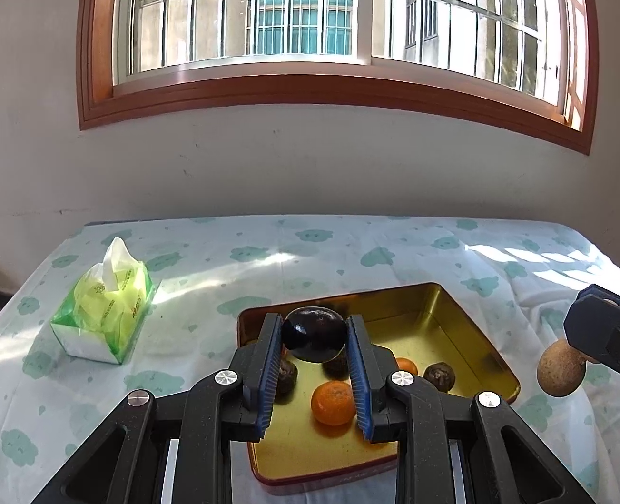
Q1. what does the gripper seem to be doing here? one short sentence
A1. It seems to be moving a dark, shiny round item into or out of a metal tray.

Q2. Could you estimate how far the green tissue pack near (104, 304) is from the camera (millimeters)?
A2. around 267 millimeters

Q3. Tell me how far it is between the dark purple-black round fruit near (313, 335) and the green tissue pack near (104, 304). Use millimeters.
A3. around 281 millimeters

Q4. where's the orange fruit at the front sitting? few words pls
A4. in the gold tray

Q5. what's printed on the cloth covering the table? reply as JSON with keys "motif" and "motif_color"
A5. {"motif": "cloud shapes", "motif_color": "pale green"}

